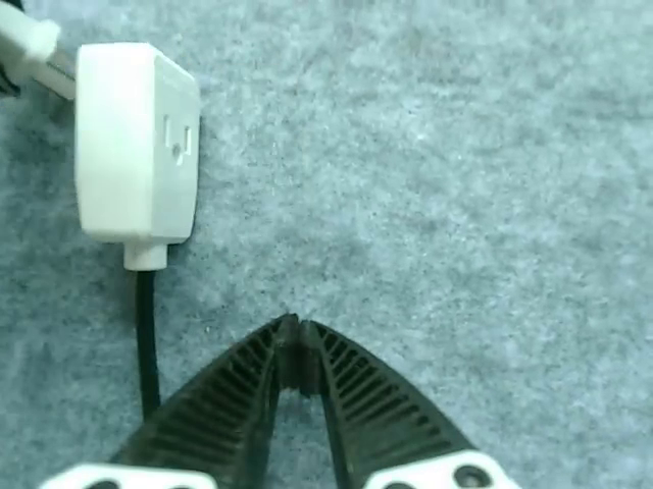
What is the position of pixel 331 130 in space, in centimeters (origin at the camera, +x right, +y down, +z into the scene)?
(-0.3, -3.7, 15.0)

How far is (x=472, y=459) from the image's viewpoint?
7.7 centimetres

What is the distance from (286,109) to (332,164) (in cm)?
2.4

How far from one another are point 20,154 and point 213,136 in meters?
0.06

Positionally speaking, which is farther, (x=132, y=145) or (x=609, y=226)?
(x=609, y=226)

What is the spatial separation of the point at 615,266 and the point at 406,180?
0.229 feet

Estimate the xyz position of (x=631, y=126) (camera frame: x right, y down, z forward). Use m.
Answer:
(0.095, -0.039, 0.151)

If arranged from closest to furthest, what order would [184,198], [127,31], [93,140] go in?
1. [93,140]
2. [184,198]
3. [127,31]

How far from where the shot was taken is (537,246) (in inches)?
5.67

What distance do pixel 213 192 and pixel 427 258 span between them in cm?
7.1

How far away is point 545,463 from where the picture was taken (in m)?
0.13

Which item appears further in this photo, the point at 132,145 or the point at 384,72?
the point at 384,72

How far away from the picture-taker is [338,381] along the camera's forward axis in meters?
0.10

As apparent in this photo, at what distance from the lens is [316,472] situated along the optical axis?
13.3 cm

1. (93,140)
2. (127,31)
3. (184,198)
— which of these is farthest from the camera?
(127,31)

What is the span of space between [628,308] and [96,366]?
0.16 m

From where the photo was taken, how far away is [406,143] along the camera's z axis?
0.15 meters

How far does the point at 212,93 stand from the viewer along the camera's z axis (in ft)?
0.50

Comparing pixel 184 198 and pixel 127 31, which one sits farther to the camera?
pixel 127 31

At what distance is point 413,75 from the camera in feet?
0.51

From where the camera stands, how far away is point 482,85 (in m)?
0.15

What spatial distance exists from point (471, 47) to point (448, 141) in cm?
3.4

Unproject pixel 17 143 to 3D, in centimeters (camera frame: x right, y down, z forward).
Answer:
(-10.4, -3.3, 14.9)
